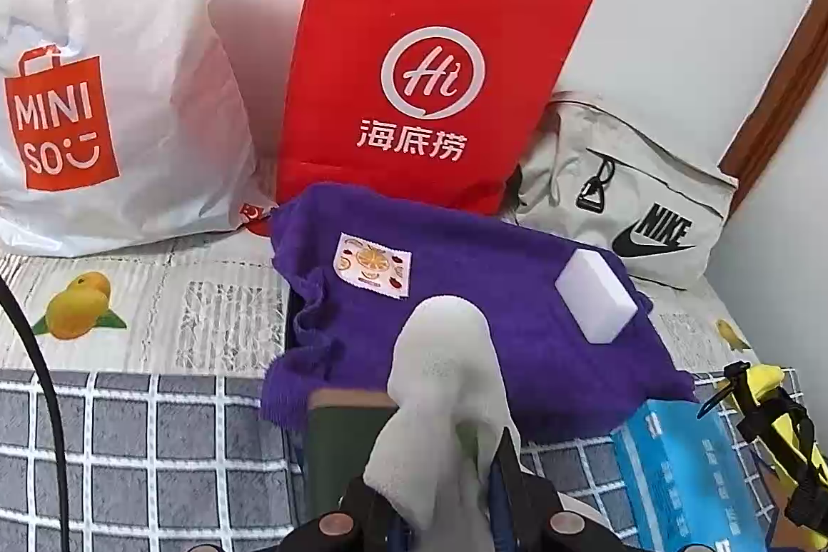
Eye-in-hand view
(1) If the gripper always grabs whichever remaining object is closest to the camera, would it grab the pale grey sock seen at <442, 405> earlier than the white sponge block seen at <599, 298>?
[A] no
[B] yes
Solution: B
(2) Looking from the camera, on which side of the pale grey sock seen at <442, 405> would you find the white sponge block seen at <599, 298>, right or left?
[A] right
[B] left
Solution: A
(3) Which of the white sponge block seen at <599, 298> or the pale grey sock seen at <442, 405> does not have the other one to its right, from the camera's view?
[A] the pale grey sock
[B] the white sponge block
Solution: B
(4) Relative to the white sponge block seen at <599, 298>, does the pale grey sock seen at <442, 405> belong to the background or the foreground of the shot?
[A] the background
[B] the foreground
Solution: B
